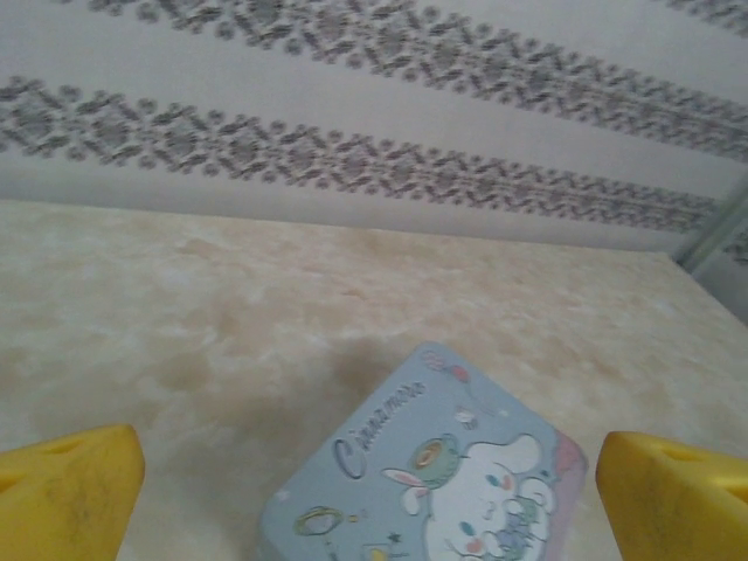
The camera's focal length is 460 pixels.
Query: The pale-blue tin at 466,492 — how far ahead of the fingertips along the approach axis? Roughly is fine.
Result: In the pointing direction, the distance still to close between the jaws and the pale-blue tin at 466,492 is 10 cm.
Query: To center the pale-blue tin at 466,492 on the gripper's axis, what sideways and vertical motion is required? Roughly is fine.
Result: Aligning the claw with the pale-blue tin at 466,492 in the end effector's frame takes 5 cm to the right and 14 cm down.
